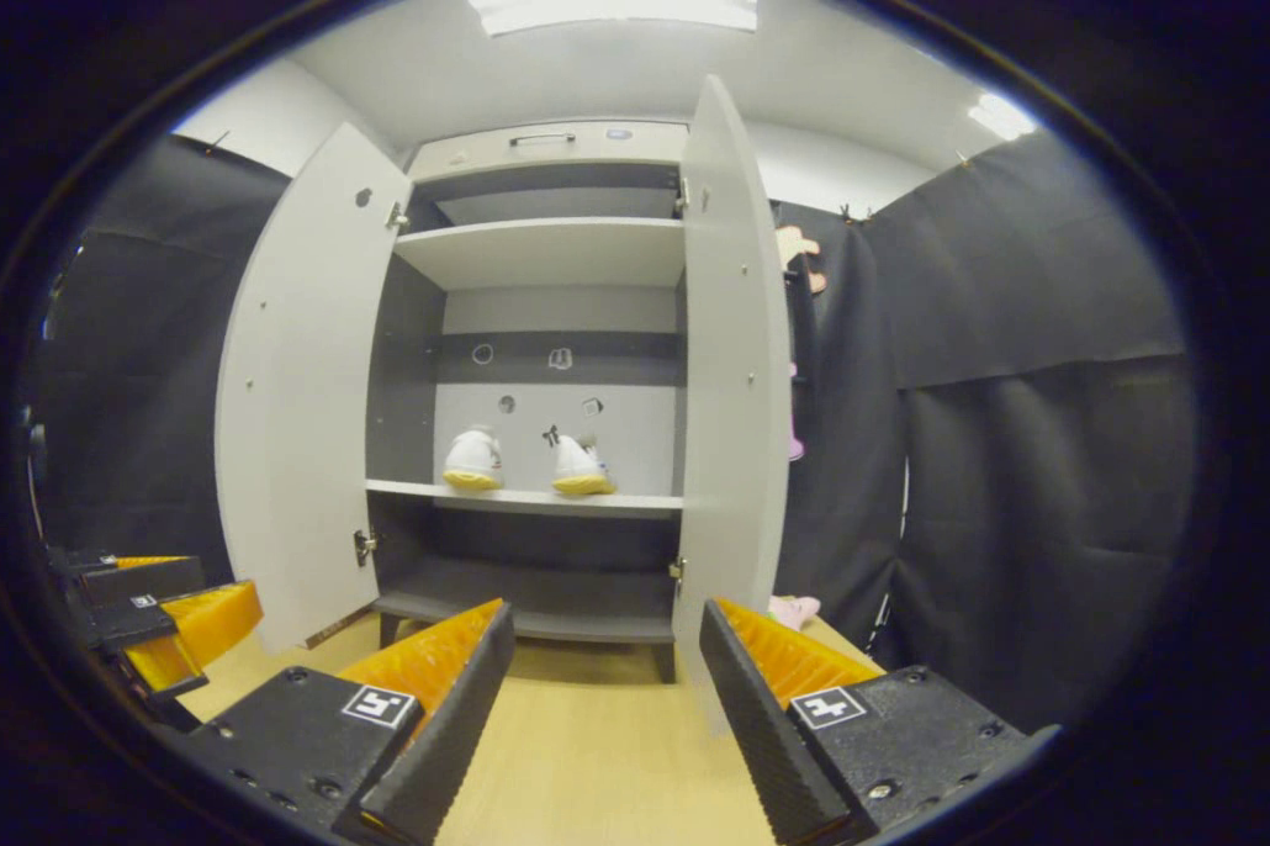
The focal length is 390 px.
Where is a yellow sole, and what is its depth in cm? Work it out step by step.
Location: (586, 482)
Opposite edges: (553, 484), (613, 484)
Size in the image = 613 - 553 = 60 px
Actual size: about 7.7 cm
Depth = focal length * actual size / size in the image = 390 * 7.7 / 60 = 50.0 cm
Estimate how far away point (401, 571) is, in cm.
62.0
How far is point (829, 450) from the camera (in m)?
0.959
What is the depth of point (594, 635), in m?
0.490
